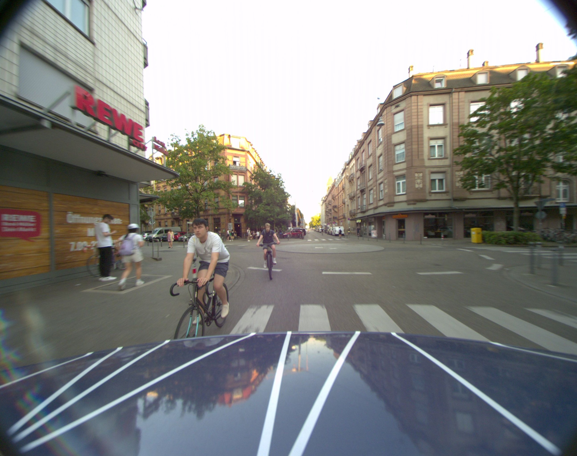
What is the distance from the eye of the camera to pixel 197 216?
3856 centimetres

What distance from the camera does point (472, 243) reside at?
17.2 m

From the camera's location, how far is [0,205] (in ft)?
15.0

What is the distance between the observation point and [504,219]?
66.4ft

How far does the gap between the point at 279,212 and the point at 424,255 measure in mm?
21898

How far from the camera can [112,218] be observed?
7259 millimetres

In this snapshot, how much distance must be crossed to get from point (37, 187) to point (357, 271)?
956 cm

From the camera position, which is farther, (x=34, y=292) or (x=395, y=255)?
(x=395, y=255)

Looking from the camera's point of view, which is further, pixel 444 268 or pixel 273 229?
pixel 273 229

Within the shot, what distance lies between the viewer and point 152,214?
2090 cm

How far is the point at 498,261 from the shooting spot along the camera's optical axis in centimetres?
924

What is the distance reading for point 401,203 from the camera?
72.4 ft

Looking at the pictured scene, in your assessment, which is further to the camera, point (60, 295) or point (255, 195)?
point (255, 195)

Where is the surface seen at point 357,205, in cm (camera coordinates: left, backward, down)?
(-1275, -3798, -457)

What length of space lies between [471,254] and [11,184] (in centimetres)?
1823

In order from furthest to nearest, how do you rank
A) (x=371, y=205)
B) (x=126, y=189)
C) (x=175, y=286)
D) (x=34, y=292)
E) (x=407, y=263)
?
1. (x=371, y=205)
2. (x=407, y=263)
3. (x=126, y=189)
4. (x=34, y=292)
5. (x=175, y=286)

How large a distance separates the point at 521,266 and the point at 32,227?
1641 centimetres

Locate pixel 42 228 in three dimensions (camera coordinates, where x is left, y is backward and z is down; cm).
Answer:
(648, -531, -6)

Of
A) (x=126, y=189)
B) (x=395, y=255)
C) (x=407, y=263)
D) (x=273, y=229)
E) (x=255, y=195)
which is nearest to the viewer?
(x=126, y=189)

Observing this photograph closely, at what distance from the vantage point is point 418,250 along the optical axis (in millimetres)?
13528

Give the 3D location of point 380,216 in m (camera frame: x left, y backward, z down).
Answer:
(-12.13, -26.94, -1.83)

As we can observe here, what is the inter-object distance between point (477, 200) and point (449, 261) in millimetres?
16945

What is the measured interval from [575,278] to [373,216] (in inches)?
801
